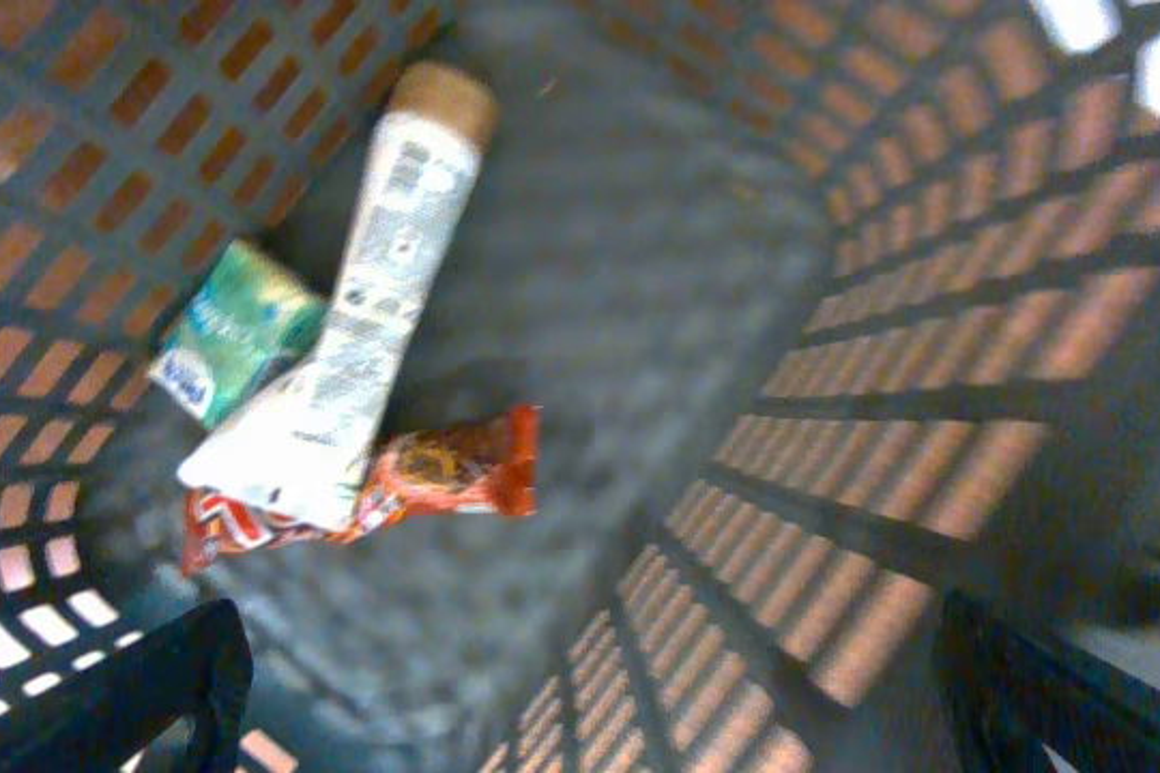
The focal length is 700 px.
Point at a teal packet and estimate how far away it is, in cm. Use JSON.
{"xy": [248, 325], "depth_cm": 29.6}
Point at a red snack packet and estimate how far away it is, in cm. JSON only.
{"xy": [445, 471], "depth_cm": 30.5}
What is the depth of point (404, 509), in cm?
31.6
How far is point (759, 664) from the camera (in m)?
0.172
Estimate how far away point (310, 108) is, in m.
0.301
